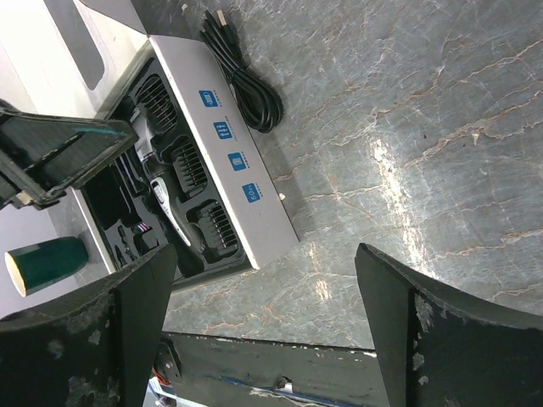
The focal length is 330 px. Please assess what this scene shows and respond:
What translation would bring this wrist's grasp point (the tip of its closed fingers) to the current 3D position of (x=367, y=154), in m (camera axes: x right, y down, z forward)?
(0.074, -0.057, 0.094)

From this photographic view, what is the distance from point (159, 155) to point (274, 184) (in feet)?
0.377

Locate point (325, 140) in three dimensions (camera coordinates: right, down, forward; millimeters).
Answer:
(43, -50, 261)

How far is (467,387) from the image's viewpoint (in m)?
0.068

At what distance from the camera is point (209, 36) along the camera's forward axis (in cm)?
27.2

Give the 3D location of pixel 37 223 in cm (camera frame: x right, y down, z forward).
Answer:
(-53.0, 4.4, 74.9)

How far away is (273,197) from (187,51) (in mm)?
150

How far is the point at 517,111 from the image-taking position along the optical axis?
18.3 centimetres

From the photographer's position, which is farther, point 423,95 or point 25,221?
point 25,221

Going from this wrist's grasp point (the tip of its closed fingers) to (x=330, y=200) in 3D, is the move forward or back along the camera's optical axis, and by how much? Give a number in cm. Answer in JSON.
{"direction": "forward", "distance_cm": 12.4}

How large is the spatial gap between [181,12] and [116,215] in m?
0.250

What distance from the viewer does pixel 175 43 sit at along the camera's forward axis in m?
0.280

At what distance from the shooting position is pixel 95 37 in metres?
0.310

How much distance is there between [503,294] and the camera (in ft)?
0.694

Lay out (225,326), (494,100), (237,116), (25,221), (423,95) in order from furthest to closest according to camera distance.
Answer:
1. (25,221)
2. (225,326)
3. (237,116)
4. (423,95)
5. (494,100)

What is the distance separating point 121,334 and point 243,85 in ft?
0.744

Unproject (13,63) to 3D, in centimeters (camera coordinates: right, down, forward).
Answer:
(-33.5, -18.5, 43.0)

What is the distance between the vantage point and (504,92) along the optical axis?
0.184 metres

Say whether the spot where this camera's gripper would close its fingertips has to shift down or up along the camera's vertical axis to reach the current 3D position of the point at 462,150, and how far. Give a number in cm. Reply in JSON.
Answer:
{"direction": "up", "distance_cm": 5.4}

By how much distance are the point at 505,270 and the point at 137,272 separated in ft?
0.713

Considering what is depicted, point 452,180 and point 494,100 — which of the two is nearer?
point 494,100

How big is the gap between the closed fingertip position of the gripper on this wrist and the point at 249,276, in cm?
22.1

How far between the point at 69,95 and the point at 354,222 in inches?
13.40

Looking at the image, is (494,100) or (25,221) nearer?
(494,100)

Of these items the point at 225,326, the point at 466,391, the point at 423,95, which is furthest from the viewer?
the point at 225,326

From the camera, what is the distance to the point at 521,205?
0.193 meters

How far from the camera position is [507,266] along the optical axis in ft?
0.675
